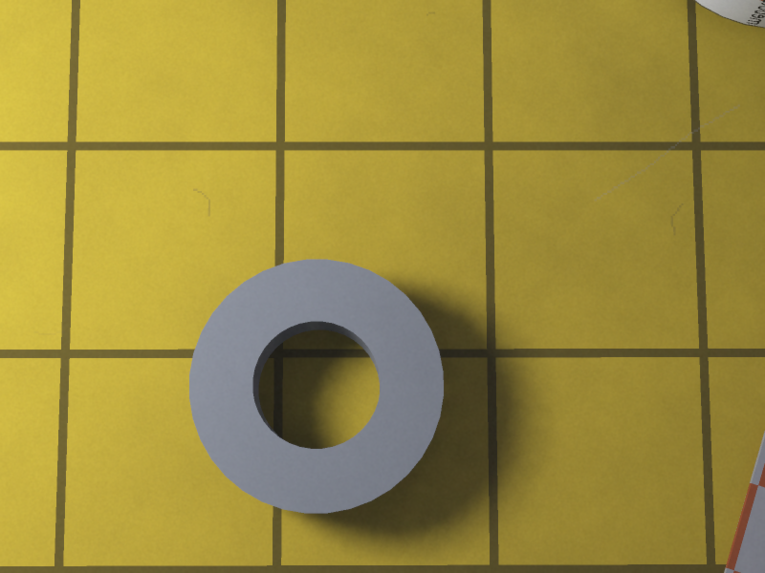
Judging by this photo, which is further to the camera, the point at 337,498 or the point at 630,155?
the point at 630,155

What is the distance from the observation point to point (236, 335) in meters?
0.353

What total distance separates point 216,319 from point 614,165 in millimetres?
115

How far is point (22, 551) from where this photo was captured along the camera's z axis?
363 mm

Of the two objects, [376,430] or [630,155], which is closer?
[376,430]

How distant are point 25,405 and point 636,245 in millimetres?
167

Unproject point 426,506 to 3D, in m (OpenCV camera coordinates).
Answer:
(0.011, 0.057, 0.366)

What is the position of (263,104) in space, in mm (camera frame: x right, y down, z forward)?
(-32, -49, 381)

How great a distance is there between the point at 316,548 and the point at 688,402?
10.5 centimetres

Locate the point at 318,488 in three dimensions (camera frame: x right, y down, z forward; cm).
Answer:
(-1.6, 5.0, 34.7)

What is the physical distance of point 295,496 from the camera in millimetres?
347

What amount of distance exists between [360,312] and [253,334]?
2.7cm

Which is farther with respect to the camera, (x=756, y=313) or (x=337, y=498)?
(x=756, y=313)

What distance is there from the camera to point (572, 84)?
0.383 metres

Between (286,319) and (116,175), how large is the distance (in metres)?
0.066

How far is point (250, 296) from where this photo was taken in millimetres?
354

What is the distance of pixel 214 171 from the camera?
1.241ft

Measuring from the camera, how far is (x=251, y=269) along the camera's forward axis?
1.229ft

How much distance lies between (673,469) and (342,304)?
9.8 cm

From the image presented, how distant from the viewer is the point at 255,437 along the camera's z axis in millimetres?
349

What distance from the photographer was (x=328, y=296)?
354 mm
